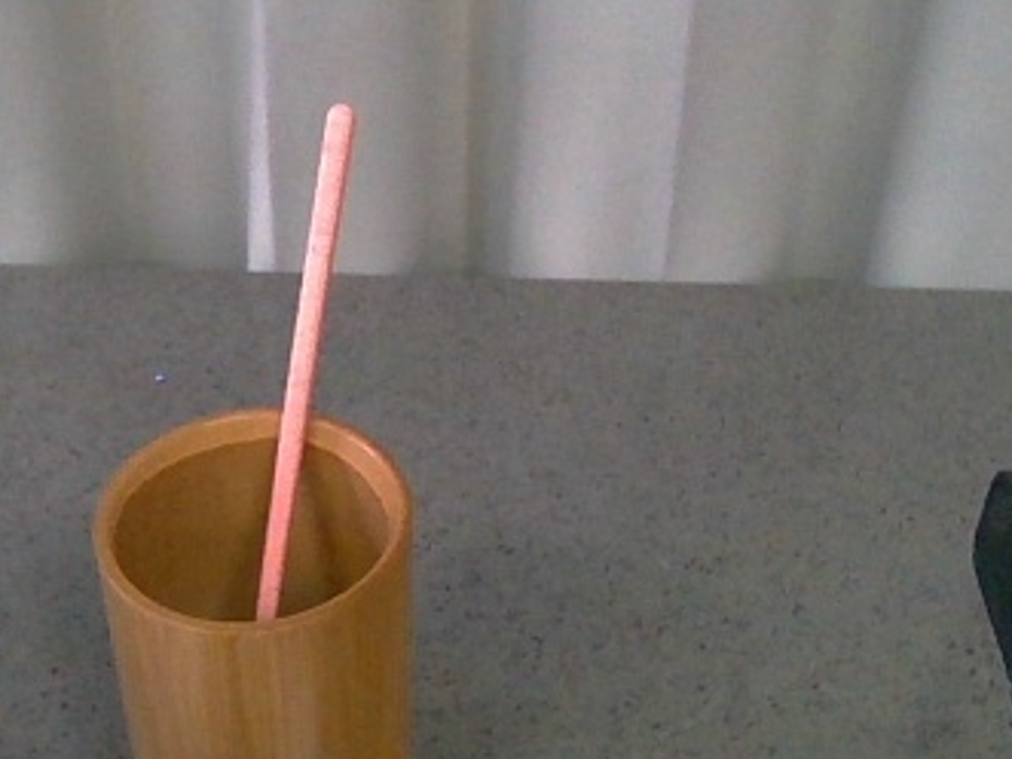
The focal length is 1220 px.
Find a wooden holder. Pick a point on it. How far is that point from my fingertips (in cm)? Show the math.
Where the fingertips would meet: at (447, 503), depth ≈ 10.0 cm
Wooden holder: at (267, 726), depth ≈ 29.8 cm
Ahead = object depth - fingertip depth = 29.8 - 10.0 = 19.8 cm
Right of the fingertips ≈ -2.9 cm
Down from the fingertips ≈ 9.9 cm
Straight-line distance = √(ahead² + right² + down²) = √(19.8² + (-2.9)² + 9.9²) = 22.3 cm
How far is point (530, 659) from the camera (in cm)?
43.5
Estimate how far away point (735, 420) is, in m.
0.55
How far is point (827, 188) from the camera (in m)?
0.64
